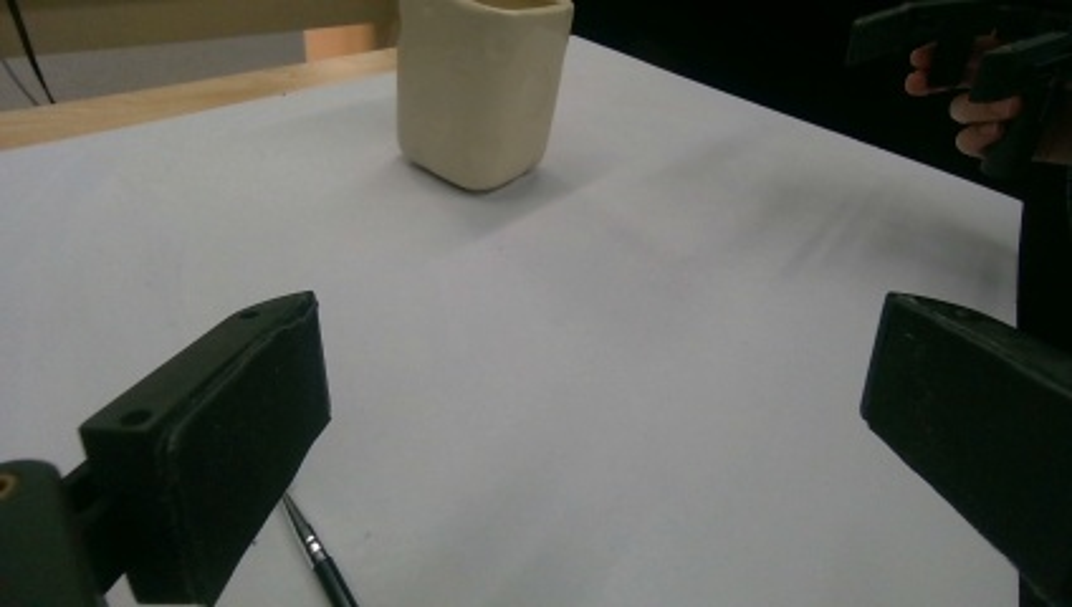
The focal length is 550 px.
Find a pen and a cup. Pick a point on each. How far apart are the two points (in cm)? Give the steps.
Pen: at (314, 560), depth ≈ 16.4 cm
Cup: at (481, 87), depth ≈ 29.9 cm
Offset across the image ≈ 19.9 cm
Depth offset = 29.9 - 16.4 = 13.5 cm
Distance = √(offset across the image² + depth offset²) = √(19.9² + 13.5²) = 24.0 cm
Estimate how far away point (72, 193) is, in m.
0.28
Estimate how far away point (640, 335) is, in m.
0.27
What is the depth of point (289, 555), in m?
0.17
